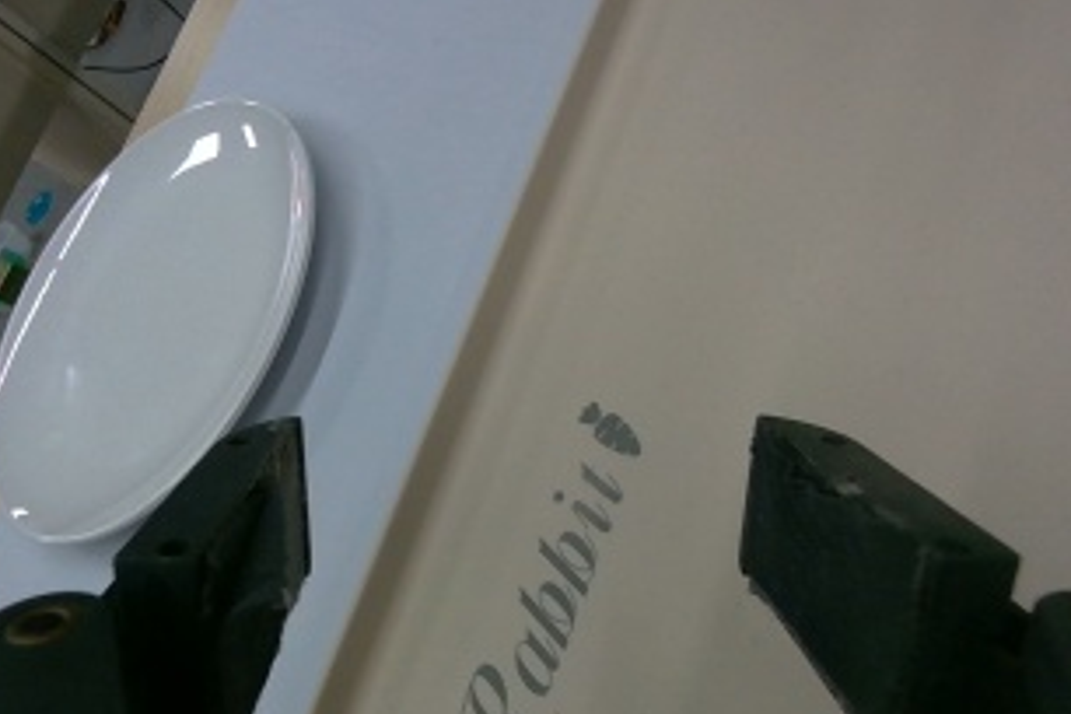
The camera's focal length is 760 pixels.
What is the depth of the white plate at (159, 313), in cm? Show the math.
Actual span ≈ 20.4 cm
Edge pixels: (23, 531), (275, 111)
Span in the image = √((275 - 23)² + (531 - 111)²) = 490 px
Distance = focal length × actual span / span in the image = 760 × 20.4 / 490 = 31.6 cm
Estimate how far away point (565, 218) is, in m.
0.229
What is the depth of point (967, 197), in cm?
17.0
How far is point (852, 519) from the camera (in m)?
0.078
